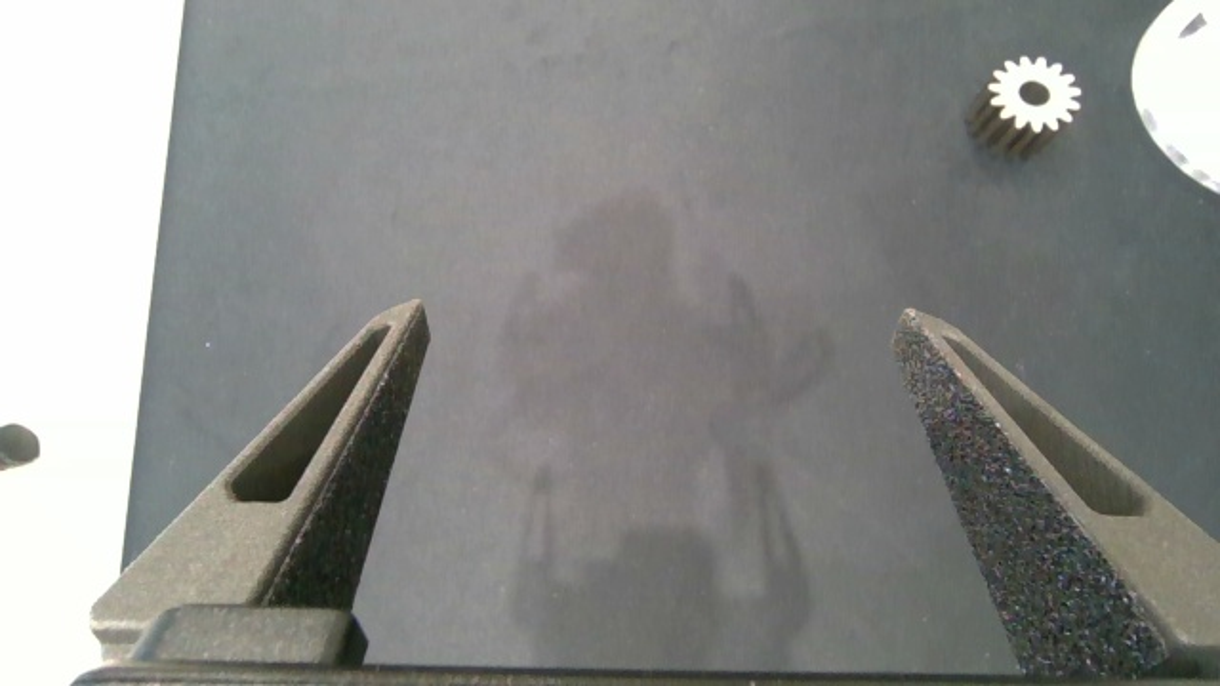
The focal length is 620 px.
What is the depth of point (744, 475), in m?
0.292
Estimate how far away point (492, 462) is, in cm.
30.2
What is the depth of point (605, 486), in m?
0.296
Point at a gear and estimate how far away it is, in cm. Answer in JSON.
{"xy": [1022, 107], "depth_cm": 30.1}
